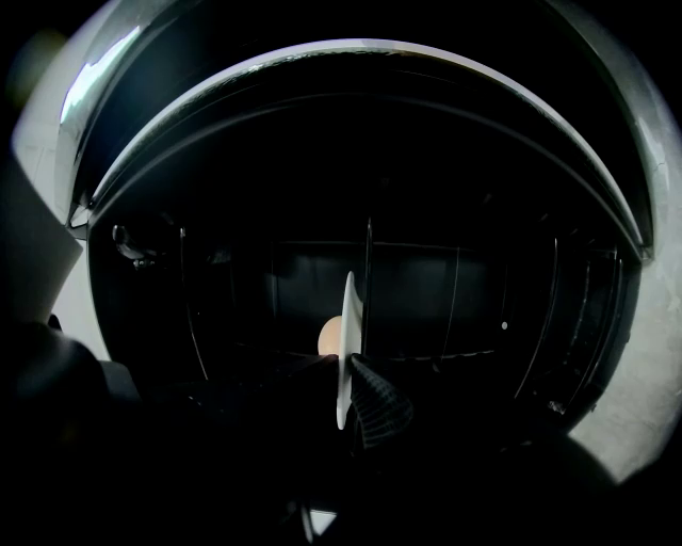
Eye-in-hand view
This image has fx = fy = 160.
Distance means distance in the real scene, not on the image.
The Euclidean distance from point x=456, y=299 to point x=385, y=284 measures 19 centimeters.
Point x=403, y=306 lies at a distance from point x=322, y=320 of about 19 centimeters.
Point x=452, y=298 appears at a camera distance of 34 centimeters.
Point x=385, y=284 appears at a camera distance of 35 centimeters.
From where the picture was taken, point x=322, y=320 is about 37 centimeters away.
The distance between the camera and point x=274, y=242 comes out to 36 centimeters.
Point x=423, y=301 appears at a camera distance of 35 centimeters.
